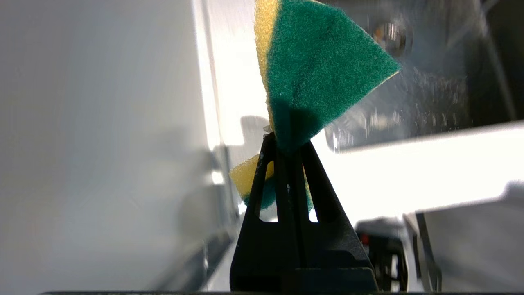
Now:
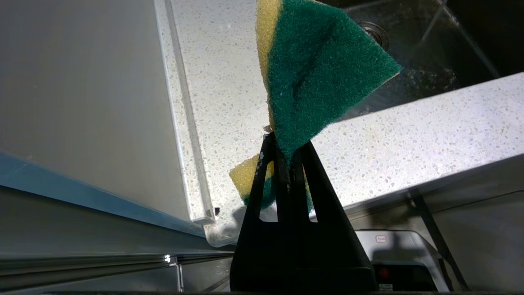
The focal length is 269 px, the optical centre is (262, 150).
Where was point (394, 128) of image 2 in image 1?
[385, 159]
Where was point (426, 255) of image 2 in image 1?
[403, 228]
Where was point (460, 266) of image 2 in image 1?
[431, 239]
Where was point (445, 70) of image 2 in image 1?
[461, 77]
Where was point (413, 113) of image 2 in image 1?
[405, 147]
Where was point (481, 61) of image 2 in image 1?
[496, 74]
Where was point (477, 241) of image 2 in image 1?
[450, 223]
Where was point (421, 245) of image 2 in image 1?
[402, 219]
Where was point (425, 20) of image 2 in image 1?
[456, 19]
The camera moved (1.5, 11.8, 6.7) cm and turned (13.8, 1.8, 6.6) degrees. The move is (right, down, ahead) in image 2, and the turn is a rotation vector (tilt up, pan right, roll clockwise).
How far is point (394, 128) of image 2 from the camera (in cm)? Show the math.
Same point in image 1: (385, 159)
Lens distortion: small
Corrected for the turn = (385, 159) rotated by (-13.8, -1.8, -6.6) degrees = (383, 211)
Parallax in y = 211 − 128 = 83 px
Pixels from centre = 211 − 150 = 61 px
Depth = (focal length × move down − pixels from centre × move ahead) ÷ parallax = (269 × 11.8 − 61 × 6.7) ÷ 83 = (3174.2 − 408.7) ÷ 83 = 2765.5 ÷ 83 = 33.3 cm
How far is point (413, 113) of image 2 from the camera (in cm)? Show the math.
Same point in image 1: (405, 147)
Lens distortion: small
Corrected for the turn = (405, 147) rotated by (-13.8, -1.8, -6.6) degrees = (399, 196)
Parallax in y = 196 − 113 = 83 px
Pixels from centre = 196 − 150 = 46 px
Depth = (focal length × move down − pixels from centre × move ahead) ÷ parallax = (269 × 11.8 − 46 × 6.7) ÷ 83 = (3174.2 − 308.2) ÷ 83 = 2866 ÷ 83 = 34.5 cm
